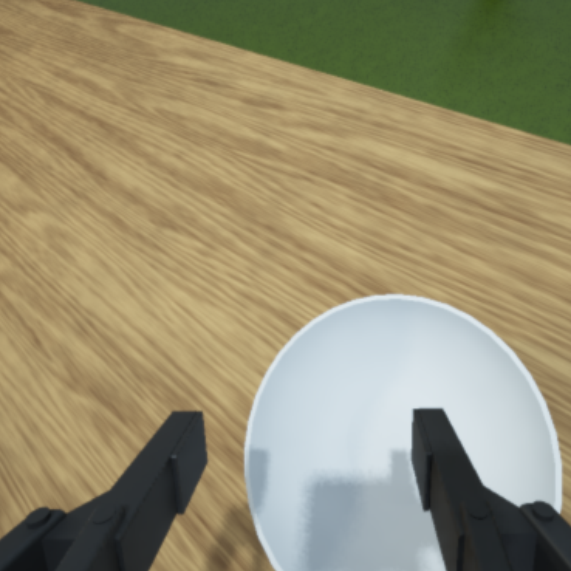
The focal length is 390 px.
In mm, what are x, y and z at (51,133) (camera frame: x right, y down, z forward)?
(-334, -226, 612)

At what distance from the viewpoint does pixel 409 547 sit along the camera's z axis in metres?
0.252

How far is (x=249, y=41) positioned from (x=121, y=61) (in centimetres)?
130.9

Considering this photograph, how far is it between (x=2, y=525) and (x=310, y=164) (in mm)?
424

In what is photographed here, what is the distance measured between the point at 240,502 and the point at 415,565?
0.437 ft

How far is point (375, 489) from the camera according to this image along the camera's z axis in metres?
0.277

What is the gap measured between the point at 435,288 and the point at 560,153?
0.561 ft

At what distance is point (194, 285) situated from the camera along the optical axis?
409 mm

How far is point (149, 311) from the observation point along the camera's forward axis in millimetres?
417

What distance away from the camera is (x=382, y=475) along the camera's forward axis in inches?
10.93

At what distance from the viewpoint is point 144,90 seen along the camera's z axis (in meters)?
0.576

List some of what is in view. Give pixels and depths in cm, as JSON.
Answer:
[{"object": "bowl", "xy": [359, 468], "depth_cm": 28.5}]

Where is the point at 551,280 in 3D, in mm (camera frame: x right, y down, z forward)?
(209, -4, 279)

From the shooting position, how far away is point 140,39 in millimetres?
638

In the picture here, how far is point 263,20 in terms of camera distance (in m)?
1.727
